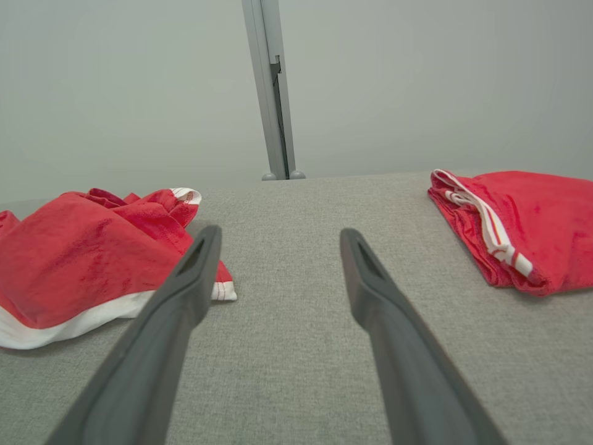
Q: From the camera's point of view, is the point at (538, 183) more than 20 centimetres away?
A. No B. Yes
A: B
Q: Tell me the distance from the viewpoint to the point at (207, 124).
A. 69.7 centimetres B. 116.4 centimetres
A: A
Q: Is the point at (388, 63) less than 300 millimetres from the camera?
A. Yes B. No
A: B
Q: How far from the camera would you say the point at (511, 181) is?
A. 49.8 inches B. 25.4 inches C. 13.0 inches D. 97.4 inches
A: C
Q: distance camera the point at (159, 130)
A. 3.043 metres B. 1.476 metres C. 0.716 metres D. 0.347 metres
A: C
